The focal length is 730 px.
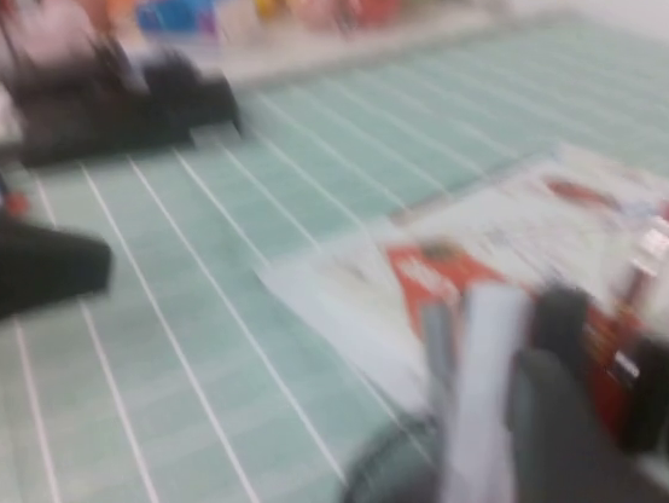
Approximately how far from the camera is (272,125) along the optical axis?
70.9cm

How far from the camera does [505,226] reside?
0.512m

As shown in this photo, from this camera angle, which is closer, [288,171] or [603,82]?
[288,171]

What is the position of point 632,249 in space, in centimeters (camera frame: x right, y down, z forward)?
(19.5, -0.1, 48.0)

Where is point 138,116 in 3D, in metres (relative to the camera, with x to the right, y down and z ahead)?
(-0.181, -0.125, 0.680)

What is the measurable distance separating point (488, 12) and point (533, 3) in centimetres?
6.6

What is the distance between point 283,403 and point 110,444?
0.088 metres

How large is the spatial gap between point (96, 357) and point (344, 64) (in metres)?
0.534

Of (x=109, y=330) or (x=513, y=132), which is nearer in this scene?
(x=109, y=330)

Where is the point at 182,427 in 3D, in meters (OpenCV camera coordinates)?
(-0.077, 0.090, 0.371)

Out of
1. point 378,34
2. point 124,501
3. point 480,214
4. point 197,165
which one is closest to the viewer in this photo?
point 124,501

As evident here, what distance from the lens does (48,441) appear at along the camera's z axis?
367mm

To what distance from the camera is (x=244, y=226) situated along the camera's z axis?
1.781 ft

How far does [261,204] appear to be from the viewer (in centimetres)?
57.2

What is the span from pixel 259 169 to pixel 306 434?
313 millimetres

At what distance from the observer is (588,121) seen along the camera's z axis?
2.196 ft

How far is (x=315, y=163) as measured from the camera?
2.069 feet

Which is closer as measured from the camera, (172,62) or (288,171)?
(288,171)

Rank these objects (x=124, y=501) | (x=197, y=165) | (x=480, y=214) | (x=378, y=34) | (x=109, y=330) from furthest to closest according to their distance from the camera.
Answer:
1. (x=378, y=34)
2. (x=197, y=165)
3. (x=480, y=214)
4. (x=109, y=330)
5. (x=124, y=501)

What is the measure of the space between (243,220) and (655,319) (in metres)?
0.291

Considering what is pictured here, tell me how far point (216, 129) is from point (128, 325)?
11.79 inches

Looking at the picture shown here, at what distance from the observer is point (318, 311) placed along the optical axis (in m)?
0.445

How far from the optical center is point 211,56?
90.7 cm
